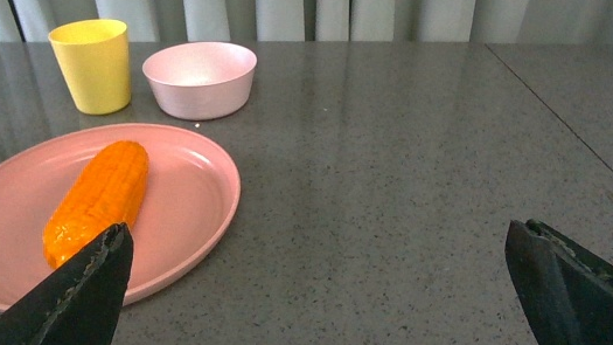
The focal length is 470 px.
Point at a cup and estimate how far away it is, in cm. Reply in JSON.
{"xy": [91, 66], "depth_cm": 46.0}
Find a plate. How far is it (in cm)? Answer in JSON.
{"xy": [186, 205], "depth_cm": 35.5}
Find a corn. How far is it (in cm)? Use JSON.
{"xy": [98, 198], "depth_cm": 29.6}
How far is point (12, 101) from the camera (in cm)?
53.4
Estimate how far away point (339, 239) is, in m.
0.330
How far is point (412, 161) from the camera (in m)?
0.416
